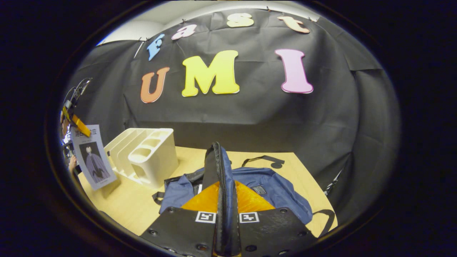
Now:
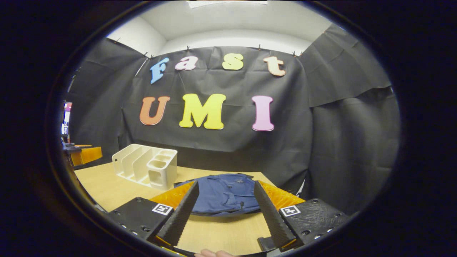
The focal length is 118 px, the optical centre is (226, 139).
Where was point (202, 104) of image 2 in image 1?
[208, 64]
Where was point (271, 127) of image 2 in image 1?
[309, 88]
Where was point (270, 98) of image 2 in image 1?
[301, 53]
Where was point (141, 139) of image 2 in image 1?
[143, 120]
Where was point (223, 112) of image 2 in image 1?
[237, 71]
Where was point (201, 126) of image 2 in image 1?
[209, 92]
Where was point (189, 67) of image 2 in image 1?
[188, 33]
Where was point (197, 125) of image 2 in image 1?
[204, 91]
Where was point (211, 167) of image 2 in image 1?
[227, 146]
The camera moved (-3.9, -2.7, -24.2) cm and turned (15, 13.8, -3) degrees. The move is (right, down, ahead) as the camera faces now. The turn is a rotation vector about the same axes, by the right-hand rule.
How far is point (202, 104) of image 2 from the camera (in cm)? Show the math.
In image 1: (208, 64)
Lens distortion: too large to triangulate
Depth by eye ≈ 84.4 cm
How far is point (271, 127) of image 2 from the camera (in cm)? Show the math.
In image 1: (309, 88)
Lens distortion: too large to triangulate
Depth by eye ≈ 77.2 cm
